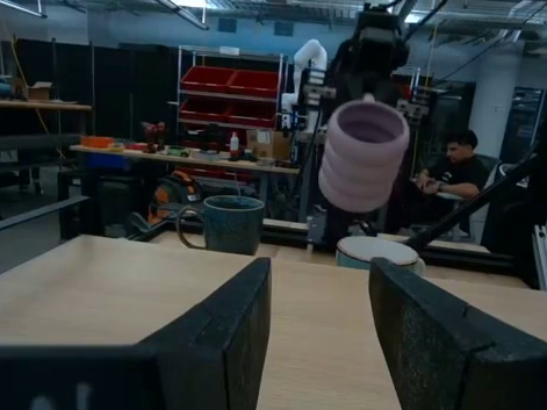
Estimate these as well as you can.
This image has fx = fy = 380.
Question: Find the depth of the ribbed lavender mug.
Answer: 0.379 metres

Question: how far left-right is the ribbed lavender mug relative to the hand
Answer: Right 0.062 metres

